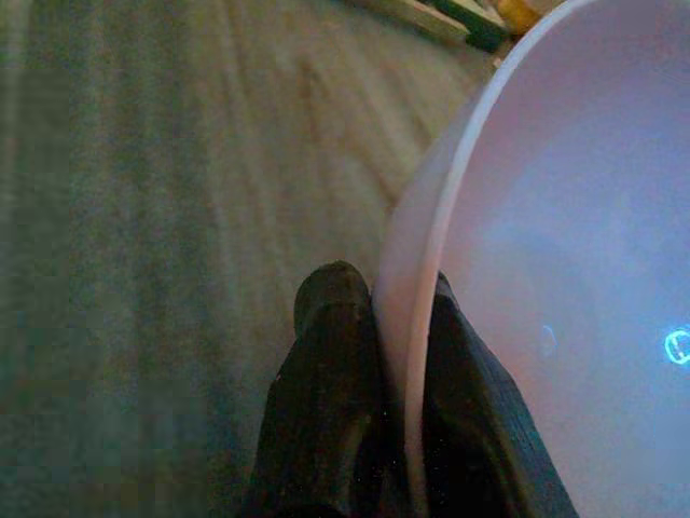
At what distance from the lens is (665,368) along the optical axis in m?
0.143

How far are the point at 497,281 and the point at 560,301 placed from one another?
0.026 metres

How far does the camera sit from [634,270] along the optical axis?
0.142 metres

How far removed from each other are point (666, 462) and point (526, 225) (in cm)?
9.1

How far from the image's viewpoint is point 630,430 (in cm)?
14.1

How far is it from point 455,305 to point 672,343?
117mm

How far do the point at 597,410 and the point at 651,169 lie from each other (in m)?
0.077

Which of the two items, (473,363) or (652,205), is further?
(652,205)

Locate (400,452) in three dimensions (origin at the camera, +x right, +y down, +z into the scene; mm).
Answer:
(8, 29, 63)

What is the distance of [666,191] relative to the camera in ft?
0.446

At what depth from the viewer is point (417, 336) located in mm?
62

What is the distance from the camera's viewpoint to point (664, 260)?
142 millimetres

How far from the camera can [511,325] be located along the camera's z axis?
129 mm

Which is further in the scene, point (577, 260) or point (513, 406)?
point (577, 260)

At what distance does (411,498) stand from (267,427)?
0.023m

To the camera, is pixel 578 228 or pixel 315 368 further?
pixel 578 228

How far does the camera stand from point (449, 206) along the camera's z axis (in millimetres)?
62

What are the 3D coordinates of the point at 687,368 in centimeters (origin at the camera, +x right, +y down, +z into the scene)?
(11.2, 3.7, 14.3)

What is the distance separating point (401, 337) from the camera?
2.55 inches

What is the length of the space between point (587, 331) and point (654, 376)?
0.029 meters

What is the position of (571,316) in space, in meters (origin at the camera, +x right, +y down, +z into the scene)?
(0.072, 0.020, 0.137)
